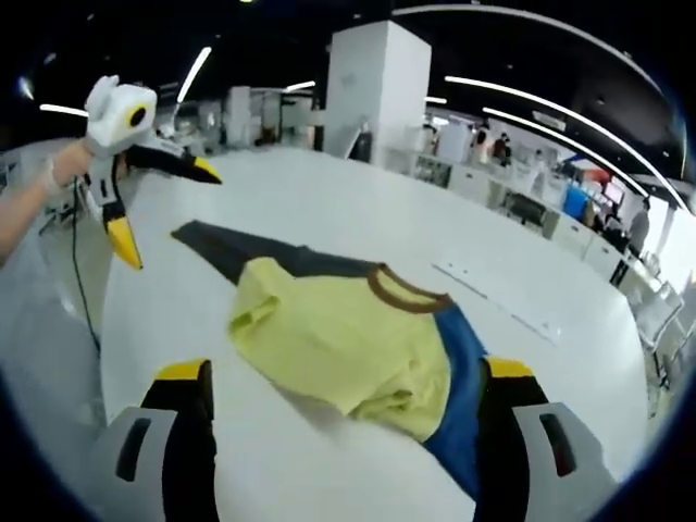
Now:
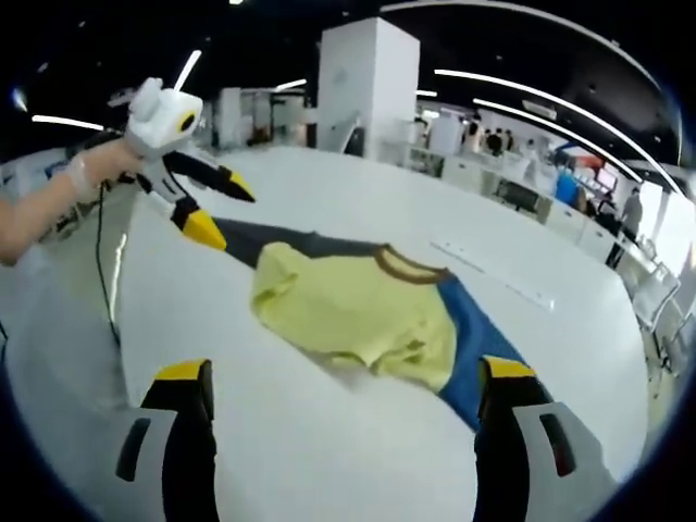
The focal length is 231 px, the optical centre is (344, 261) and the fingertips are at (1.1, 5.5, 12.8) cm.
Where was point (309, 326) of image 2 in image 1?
[287, 360]
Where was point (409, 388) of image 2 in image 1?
[393, 437]
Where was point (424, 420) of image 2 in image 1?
[405, 472]
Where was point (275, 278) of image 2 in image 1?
[254, 301]
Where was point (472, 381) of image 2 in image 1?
[464, 429]
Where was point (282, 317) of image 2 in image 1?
[258, 347]
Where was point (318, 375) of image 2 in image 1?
[293, 417]
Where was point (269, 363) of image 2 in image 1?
[241, 398]
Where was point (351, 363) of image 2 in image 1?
[331, 405]
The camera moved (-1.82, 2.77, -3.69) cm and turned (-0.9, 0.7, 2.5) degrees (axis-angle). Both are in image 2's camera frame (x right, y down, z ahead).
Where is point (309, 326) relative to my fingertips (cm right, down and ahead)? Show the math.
Same point in image 1: (287, 360)
Lens distortion: too large to triangulate
Depth by eye ≈ 27.2 cm
Right of the camera ≈ -4.2 cm
Down from the camera ≈ 7.9 cm
Offset = (right, down, depth) − fingertips = (-4.2, 7.9, 27.2) − (1.1, 5.5, 12.8) = (-5.3, 2.4, 14.4) cm
Is that point where the fingertips would close? no
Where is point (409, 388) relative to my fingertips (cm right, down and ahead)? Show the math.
Same point in image 1: (393, 437)
Lens distortion: too large to triangulate
Depth by eye ≈ 20.9 cm
Right of the camera ≈ 6.8 cm
Down from the camera ≈ 13.3 cm
Offset = (right, down, depth) − fingertips = (6.8, 13.3, 20.9) − (1.1, 5.5, 12.8) = (5.7, 7.8, 8.1) cm
Is that point where the fingertips would close? no
